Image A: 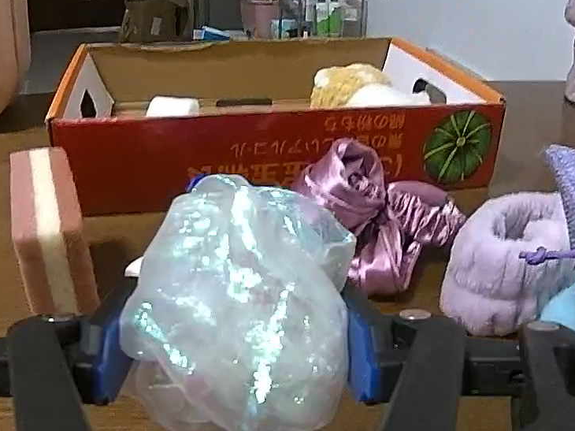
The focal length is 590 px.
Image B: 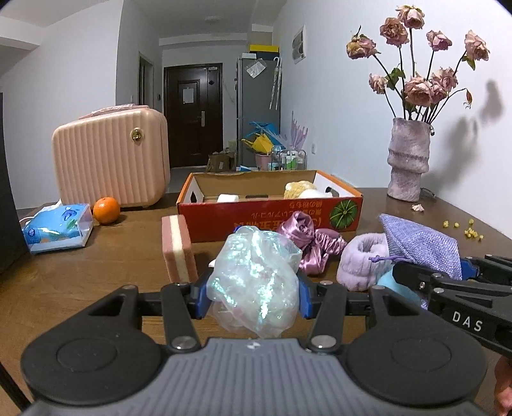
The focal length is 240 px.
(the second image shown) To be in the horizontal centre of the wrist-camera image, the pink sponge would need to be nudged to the right.
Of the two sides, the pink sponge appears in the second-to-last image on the left.
